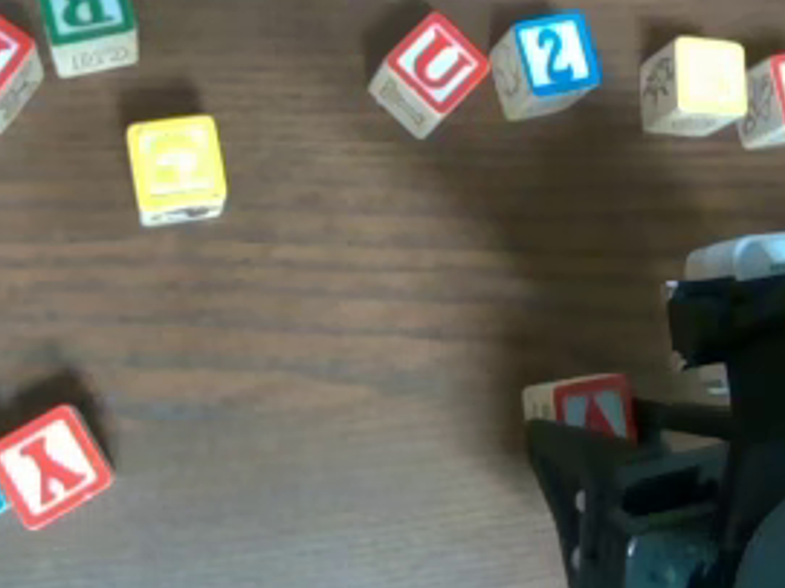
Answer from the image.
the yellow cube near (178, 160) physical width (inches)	1.2
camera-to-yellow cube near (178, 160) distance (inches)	12.7
